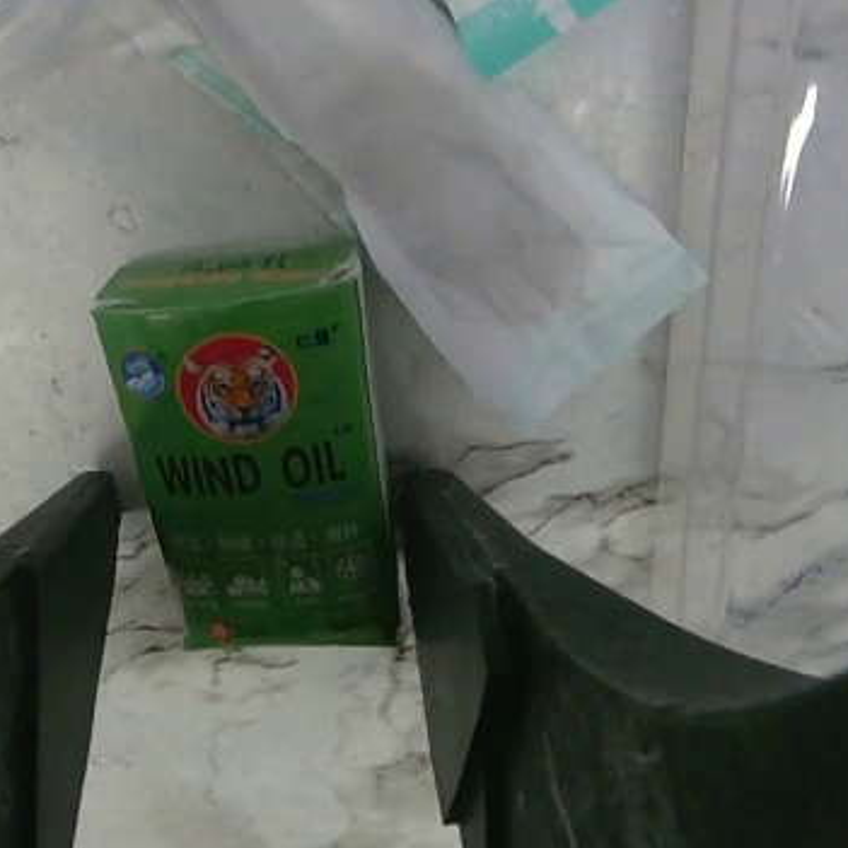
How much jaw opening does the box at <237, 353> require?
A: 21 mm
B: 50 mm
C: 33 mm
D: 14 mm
C
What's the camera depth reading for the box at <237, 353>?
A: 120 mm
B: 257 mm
A
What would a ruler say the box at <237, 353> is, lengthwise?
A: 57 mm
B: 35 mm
A
